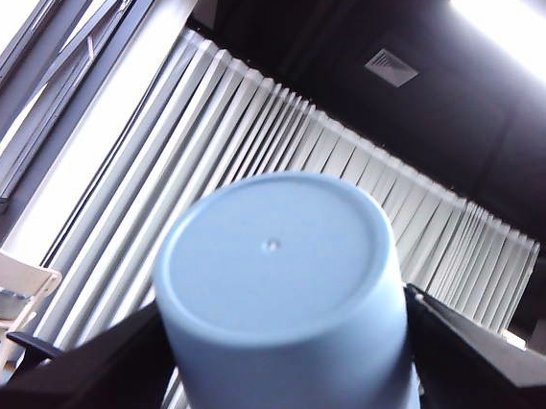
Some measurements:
What's the straight distance from the surface at <378, 170> over to the pale blue cup @ <281, 297>? Roughly is fine.
Answer: 3.7 metres
Order the pale blue cup @ <281, 297> and the surface at <454, 263> by distance to the camera: which is closest?
Answer: the pale blue cup @ <281, 297>
Could you estimate how far the surface at <331, 124> is from the camera? Roughly is fine.
Answer: 3.6 metres
